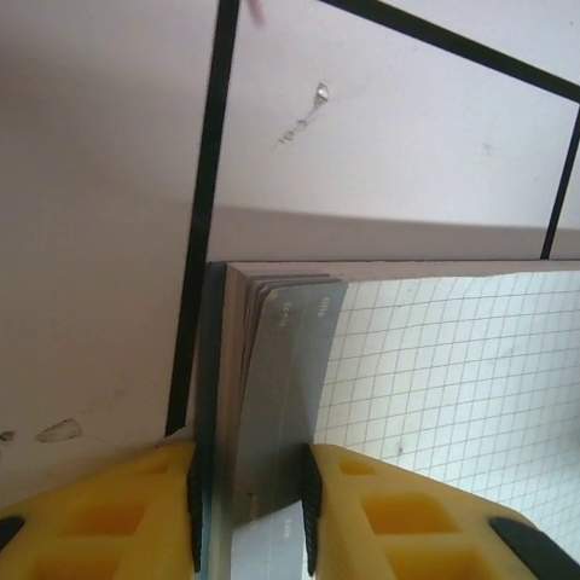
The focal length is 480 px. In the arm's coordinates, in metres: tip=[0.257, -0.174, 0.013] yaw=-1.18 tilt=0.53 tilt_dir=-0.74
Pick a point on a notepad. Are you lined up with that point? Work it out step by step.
Notepad: at (468, 387)
Where the gripper would land: (255, 466)
Error right in the picture: about 0.057 m
Error up in the picture: about 0.006 m
Picture right, in the arm's axes = (cos(yaw), sin(yaw)) = (cos(-1.18), sin(-1.18)) = (0.381, -0.925)
Picture up, in the arm's axes = (-sin(yaw), cos(yaw)) = (0.925, 0.381)
Move = error right * picture right + error up * picture up = 0.057 * (0.381, -0.925) + 0.006 * (0.925, 0.381) = (0.027, -0.050) m
New position = tip + move = (0.257, -0.174) + (0.027, -0.050) = (0.284, -0.224) m
Distance to move = sqrt(0.027^2 + (-0.050)^2) = 0.057 m
Lined up (within 0.02 m)? 0.057 >= 0.02, so no
